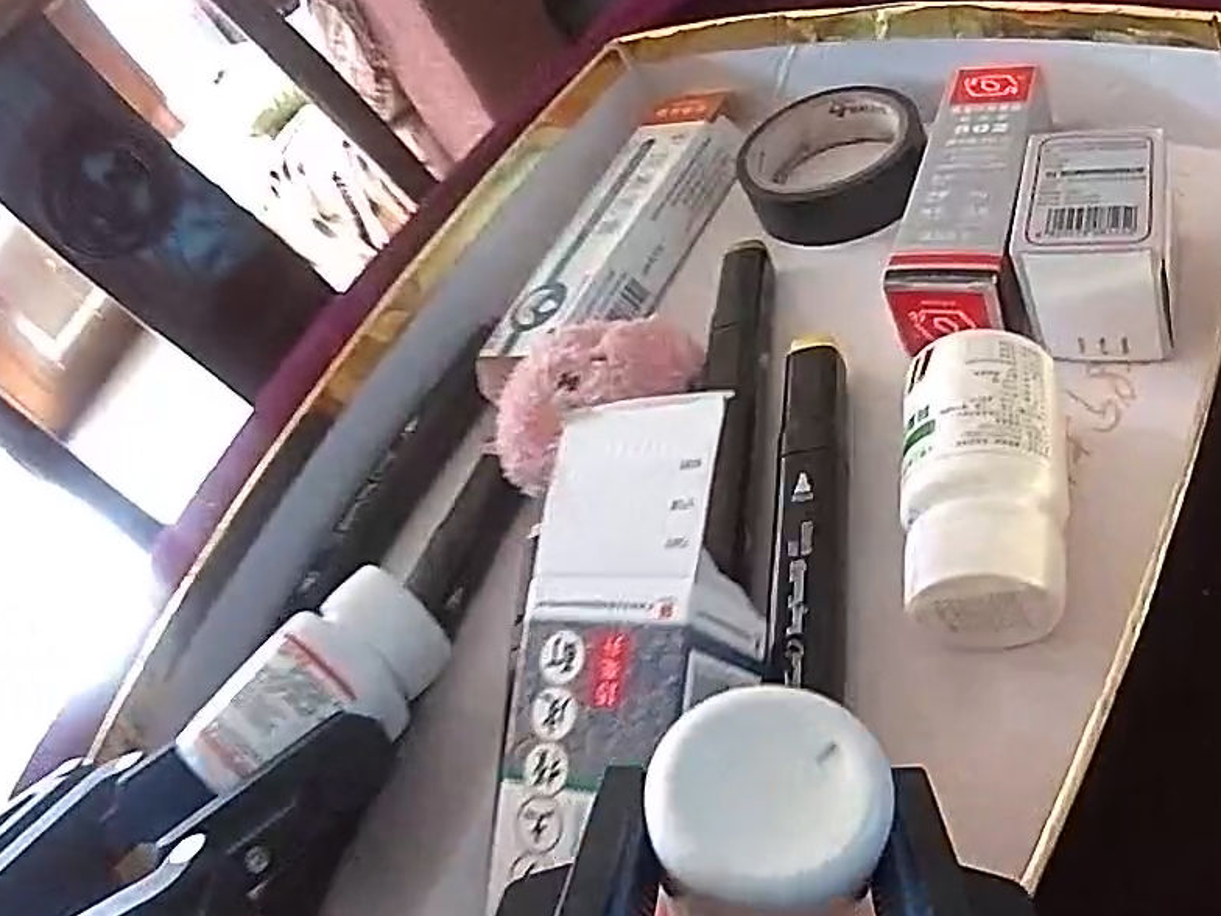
Could you tell me the width of the green label at <985, 488>? Reply in plain English. -> About 31 mm, judging by the image.
Please tell me the depth of the green label at <985, 488> as seen from the camera. Reply in plain English. -> Around 163 mm.
how long is the thing, the green label at <985, 488>
Reply in plain English. -> Around 60 mm long.
From where this photo was taken, how far away is the orange-red label at <767, 838>? Reply in plain English. -> Somewhere near 95 mm.
